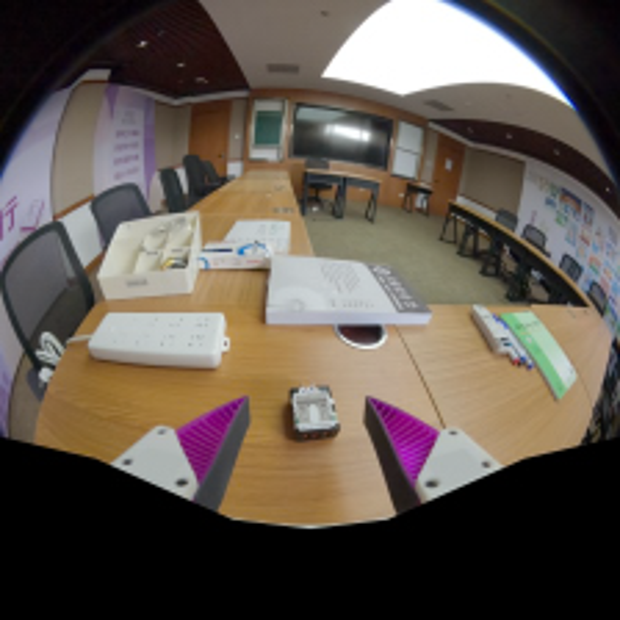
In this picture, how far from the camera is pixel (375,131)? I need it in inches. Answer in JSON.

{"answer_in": 169.8}

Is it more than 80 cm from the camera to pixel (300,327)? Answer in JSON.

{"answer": false}

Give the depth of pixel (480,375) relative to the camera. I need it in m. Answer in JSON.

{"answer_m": 0.312}

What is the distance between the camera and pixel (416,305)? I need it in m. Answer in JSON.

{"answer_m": 0.408}

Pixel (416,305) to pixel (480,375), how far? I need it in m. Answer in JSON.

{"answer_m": 0.172}

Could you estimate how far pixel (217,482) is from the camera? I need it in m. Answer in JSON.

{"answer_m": 0.074}

